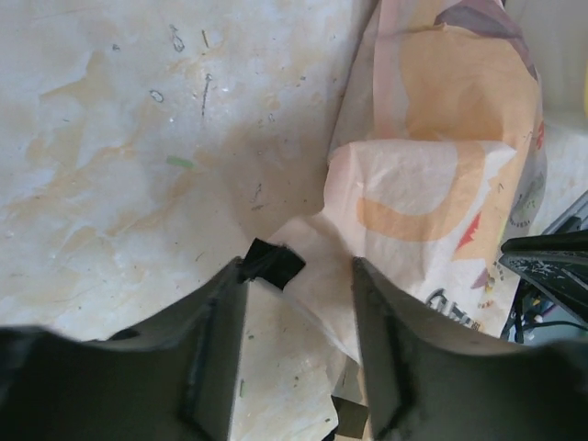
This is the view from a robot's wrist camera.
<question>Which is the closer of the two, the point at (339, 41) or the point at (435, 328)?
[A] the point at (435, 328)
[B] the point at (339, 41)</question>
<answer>A</answer>
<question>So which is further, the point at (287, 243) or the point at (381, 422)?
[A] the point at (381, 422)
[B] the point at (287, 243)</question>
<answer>B</answer>
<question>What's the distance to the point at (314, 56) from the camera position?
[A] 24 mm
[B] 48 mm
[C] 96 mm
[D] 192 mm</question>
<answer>D</answer>
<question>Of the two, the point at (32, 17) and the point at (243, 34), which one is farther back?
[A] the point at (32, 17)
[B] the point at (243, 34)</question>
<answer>B</answer>
